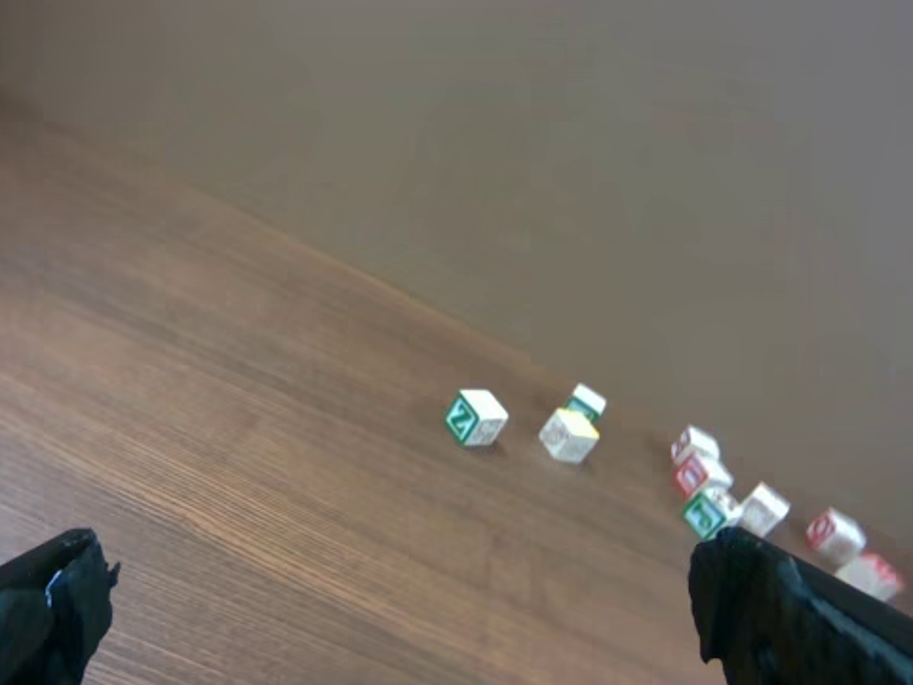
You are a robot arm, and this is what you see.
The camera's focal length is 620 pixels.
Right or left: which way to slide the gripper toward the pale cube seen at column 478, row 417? Right.
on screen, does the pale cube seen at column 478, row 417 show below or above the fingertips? Above.
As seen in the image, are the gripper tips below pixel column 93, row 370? Yes.
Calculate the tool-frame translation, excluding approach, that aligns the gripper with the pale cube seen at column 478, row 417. 4.9 centimetres right / 17.2 centimetres down.
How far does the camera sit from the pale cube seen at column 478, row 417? Approx. 44.6 centimetres.
